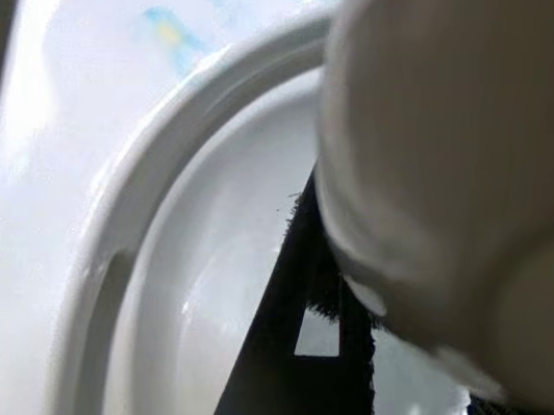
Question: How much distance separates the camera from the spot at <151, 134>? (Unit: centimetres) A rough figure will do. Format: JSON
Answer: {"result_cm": 29}

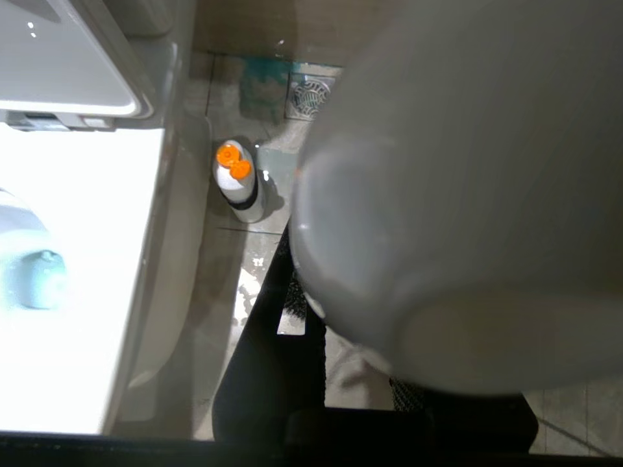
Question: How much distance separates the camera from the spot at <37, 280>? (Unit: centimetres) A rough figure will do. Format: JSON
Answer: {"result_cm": 58}

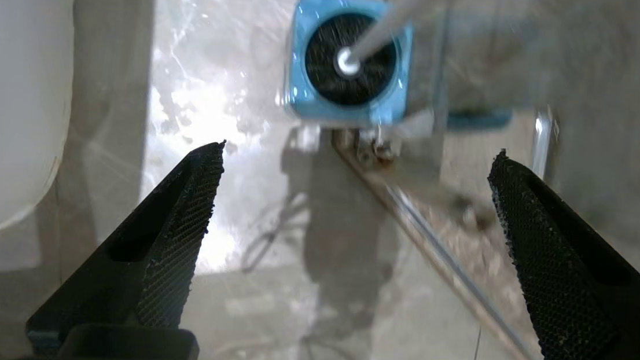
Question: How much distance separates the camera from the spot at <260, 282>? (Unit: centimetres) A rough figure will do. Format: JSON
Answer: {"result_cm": 52}

